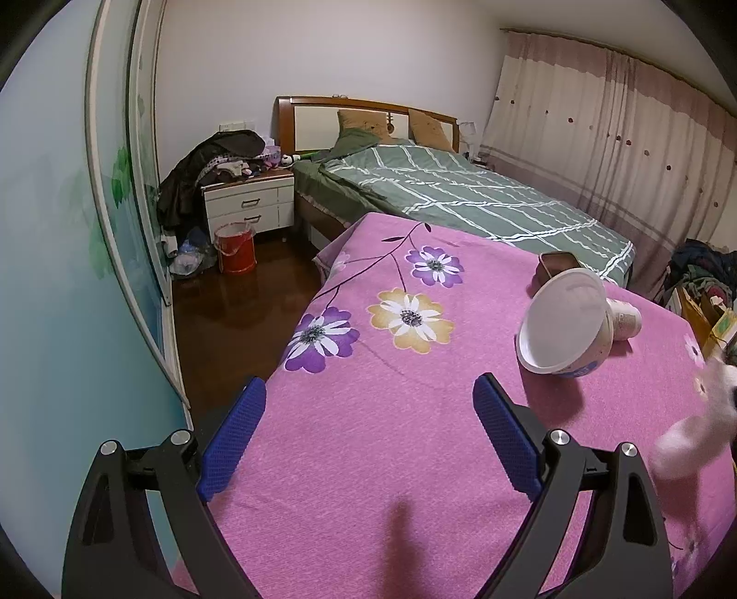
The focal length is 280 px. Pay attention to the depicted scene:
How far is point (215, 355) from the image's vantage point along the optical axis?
109.7 centimetres

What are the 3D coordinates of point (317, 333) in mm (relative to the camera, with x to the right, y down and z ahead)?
(-37, 22, 213)

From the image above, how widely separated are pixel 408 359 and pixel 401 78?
2.680 m

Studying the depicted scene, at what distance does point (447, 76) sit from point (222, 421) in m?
3.195

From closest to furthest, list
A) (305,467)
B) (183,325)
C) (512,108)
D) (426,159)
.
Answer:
(305,467), (183,325), (426,159), (512,108)

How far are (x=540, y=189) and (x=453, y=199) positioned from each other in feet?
6.910

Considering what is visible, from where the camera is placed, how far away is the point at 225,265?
58.77 inches

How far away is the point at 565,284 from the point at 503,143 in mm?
3395

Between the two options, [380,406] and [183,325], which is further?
[183,325]

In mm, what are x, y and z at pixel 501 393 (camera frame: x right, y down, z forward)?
(49, 32, 89)

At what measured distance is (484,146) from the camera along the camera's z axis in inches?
112.32

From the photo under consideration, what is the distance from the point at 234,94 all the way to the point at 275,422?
211.2 cm

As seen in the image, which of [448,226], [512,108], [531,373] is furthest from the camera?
[512,108]

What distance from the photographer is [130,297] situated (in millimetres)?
537

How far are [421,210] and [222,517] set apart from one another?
1.067 m

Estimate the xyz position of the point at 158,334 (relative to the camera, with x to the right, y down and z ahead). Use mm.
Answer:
(-883, 128, 973)

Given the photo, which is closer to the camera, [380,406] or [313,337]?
[380,406]

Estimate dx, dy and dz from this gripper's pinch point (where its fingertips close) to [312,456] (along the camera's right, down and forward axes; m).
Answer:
(-0.028, 0.049, 0.007)

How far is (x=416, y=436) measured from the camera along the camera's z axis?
152 millimetres

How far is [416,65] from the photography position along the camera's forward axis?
1876 mm

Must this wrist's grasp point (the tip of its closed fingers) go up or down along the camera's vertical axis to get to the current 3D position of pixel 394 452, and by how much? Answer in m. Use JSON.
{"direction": "down", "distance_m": 0.049}

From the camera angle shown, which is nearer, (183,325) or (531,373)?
(531,373)

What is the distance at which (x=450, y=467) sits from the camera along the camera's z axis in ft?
0.448

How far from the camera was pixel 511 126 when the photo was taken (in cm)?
246.2

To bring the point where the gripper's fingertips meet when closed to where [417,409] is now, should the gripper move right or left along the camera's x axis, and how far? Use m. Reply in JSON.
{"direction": "right", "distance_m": 0.033}

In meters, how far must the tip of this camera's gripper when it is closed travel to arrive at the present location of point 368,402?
0.047

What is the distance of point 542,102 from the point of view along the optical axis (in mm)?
2023
